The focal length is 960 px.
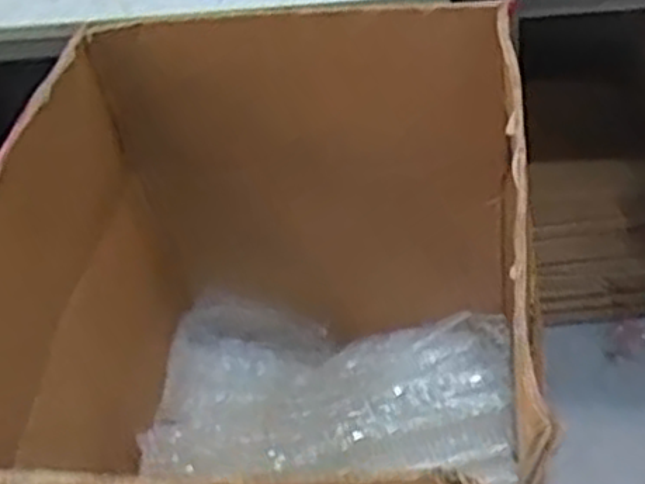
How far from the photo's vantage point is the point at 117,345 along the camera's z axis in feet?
4.409

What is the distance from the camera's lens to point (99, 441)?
137.5 centimetres

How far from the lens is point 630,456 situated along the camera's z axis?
1.467 metres

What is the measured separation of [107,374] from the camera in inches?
53.30

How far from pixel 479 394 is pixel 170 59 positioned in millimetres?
611

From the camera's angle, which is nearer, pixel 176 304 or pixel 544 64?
pixel 176 304

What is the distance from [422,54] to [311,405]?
55.0cm

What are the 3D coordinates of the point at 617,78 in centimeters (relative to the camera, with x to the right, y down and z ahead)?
(60.8, -33.7, 192.7)

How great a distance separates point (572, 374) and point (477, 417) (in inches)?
13.94

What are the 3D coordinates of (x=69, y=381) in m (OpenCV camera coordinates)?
(-0.337, 0.185, 1.314)

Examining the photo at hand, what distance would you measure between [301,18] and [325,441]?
1.932 feet

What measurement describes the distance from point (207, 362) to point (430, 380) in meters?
0.326

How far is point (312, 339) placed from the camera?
1.496 metres

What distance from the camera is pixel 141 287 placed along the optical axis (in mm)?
1331

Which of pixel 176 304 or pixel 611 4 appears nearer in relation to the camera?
pixel 611 4

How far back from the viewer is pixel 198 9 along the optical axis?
1.079 metres

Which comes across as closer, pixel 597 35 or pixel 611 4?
pixel 611 4

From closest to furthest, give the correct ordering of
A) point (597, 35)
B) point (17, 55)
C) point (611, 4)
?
point (611, 4), point (17, 55), point (597, 35)

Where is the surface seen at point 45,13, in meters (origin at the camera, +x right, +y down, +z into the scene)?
(-0.313, -0.260, 1.089)

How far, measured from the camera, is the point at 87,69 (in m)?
1.045

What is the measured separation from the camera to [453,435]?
50.77 inches

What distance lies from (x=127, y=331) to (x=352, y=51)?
1.722ft

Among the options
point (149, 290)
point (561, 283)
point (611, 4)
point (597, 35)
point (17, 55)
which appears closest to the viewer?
point (611, 4)
